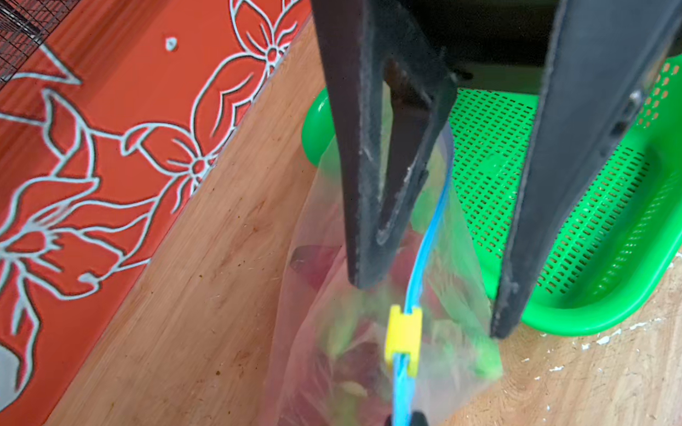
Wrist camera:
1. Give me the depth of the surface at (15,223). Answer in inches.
19.9 inches
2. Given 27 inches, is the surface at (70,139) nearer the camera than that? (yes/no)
yes
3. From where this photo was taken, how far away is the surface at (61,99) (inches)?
20.0 inches
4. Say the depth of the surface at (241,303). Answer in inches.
19.7 inches
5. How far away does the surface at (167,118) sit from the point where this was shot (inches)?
23.7 inches
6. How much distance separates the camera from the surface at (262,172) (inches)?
23.1 inches
